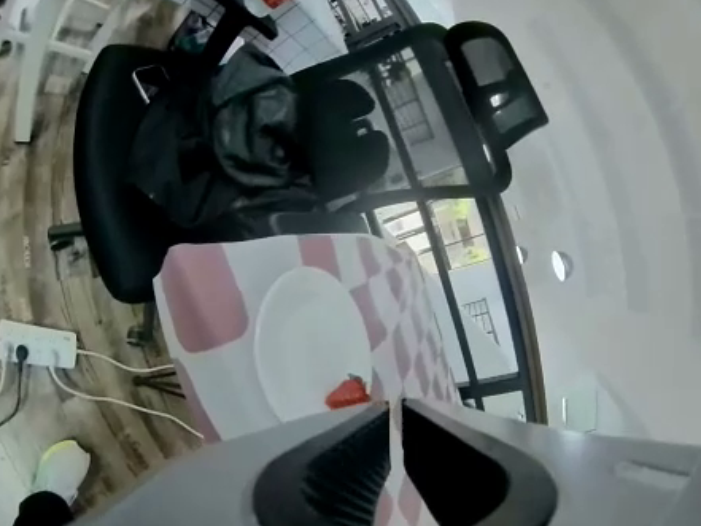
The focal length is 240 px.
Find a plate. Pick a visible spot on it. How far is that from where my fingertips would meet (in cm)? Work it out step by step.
Where the fingertips would meet: at (402, 399), depth ~ 11.0 cm
Plate: at (309, 329), depth ~ 22.4 cm
Ahead = object depth - fingertip depth = 22.4 - 11.0 = 11.4 cm
Right of the fingertips ~ -8.2 cm
Down from the fingertips ~ -1.4 cm
Total distance = sqrt(ahead**2 + right**2 + down**2) = sqrt(11.4**2 + (-8.2)**2 + (-1.4)**2) = 14.1 cm
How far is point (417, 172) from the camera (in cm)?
58.8
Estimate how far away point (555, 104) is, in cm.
310.3
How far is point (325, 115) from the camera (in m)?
0.56
